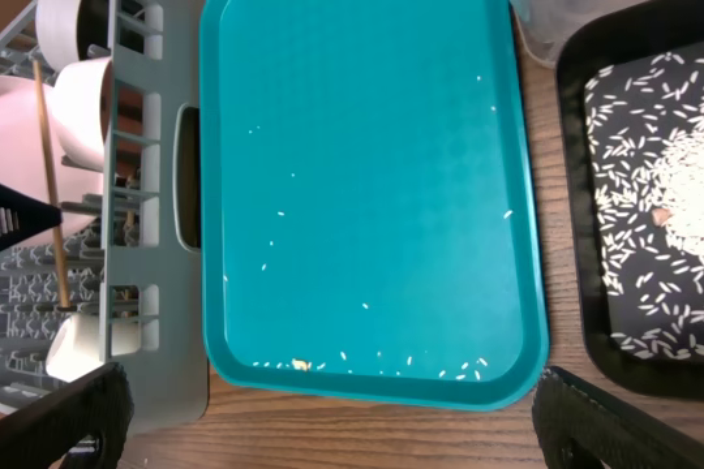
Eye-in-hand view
Query: What is the projected distance from the fingertips to the black tray at (627, 331) along the approach direction? Roughly is fine. Reply in plain English.
Result: Only counting the approach direction, the black tray at (627, 331) is forward of the fingertip plane by 4 inches.
Query: How far left or right should I steer the arm to line up with the black tray at (627, 331)? Roughly is fine. Reply in plain English.
Result: The left/right displacement of the black tray at (627, 331) relative to the tool tip is 6 inches right.
